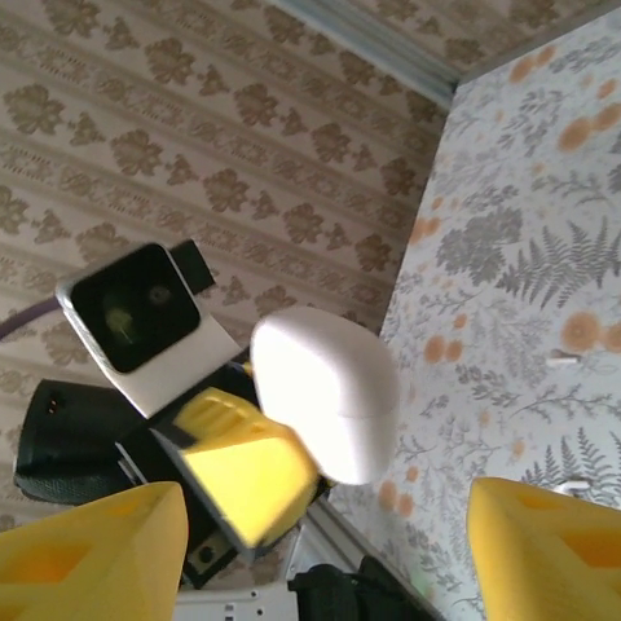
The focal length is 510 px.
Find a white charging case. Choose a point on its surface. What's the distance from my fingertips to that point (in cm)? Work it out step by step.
Where the fingertips would meet: at (327, 502), depth ≈ 9.3 cm
White charging case: at (324, 371), depth ≈ 11.8 cm
Forward = object depth - fingertip depth = 11.8 - 9.3 = 2.5 cm
Right of the fingertips ≈ 0.0 cm
Down from the fingertips ≈ -2.1 cm
Distance = √(forward² + right² + down²) = √(2.5² + 0.0² + (-2.1)²) = 3.3 cm
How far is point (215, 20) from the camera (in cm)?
74.1
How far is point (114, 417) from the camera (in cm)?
25.7
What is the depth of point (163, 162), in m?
0.730
